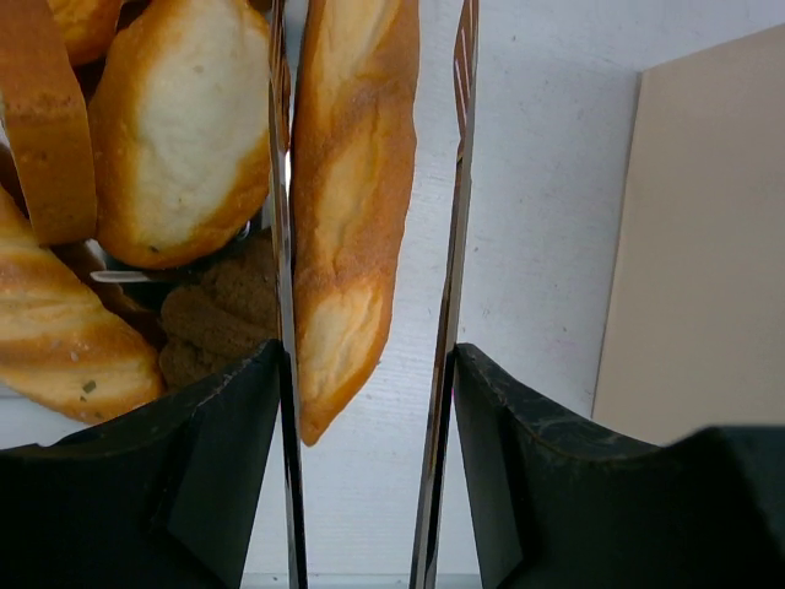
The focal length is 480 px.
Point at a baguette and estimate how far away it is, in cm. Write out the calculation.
Location: (352, 140)
Opposite edges: (293, 219), (404, 224)
Apparent span = √((404 − 293)² + (224 − 219)²) = 111 px
True span ≈ 6.0 cm
Depth = focal length × true span / apparent span = 480 × 6.0 / 111 = 25.9 cm
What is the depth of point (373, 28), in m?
0.233
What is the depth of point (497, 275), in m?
0.334
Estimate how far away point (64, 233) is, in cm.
22.1
